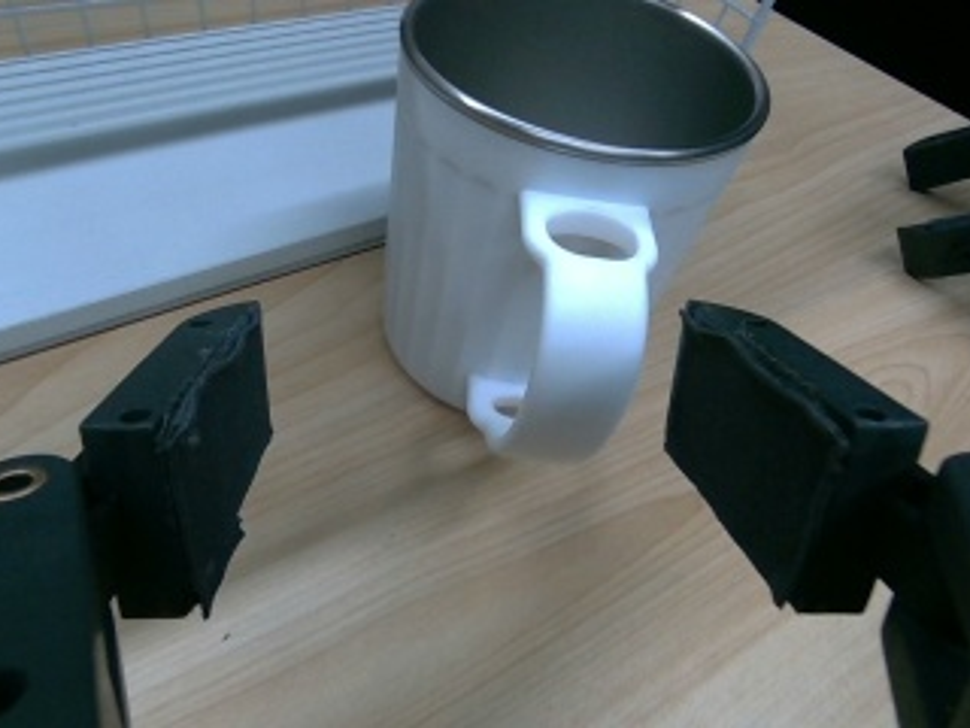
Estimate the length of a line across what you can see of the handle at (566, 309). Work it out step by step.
Actual size: about 5.5 cm
Edges: (543, 456), (583, 202)
Size in pixels = sqrt((583 - 543)^2 + (456 - 202)^2) = 257 px
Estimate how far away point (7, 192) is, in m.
0.225
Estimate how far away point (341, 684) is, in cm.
15.6
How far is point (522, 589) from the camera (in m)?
0.175
